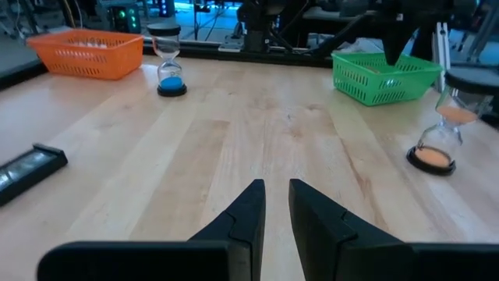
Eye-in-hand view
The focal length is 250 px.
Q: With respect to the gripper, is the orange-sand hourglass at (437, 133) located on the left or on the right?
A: Right.
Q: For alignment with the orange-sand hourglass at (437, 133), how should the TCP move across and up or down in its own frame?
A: Right 0.180 m / down 0.024 m.
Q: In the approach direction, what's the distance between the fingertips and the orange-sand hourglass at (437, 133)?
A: 0.149 m.
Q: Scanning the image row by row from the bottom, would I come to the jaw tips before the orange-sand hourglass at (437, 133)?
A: Yes.
